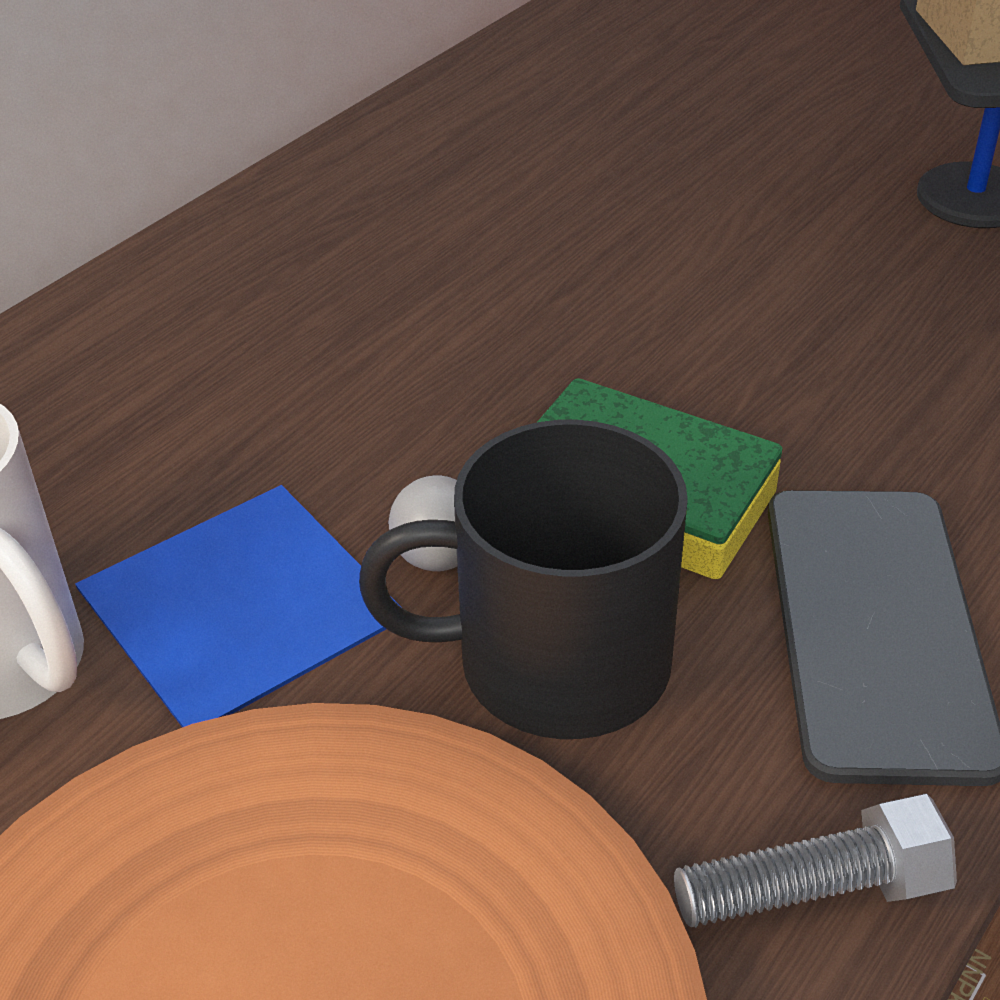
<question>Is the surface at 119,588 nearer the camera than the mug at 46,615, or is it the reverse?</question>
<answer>mug at 46,615</answer>
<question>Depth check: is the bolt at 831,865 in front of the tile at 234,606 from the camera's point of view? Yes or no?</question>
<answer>yes</answer>
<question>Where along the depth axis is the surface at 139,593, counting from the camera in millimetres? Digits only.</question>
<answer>598</answer>
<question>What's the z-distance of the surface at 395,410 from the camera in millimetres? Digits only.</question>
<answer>688</answer>
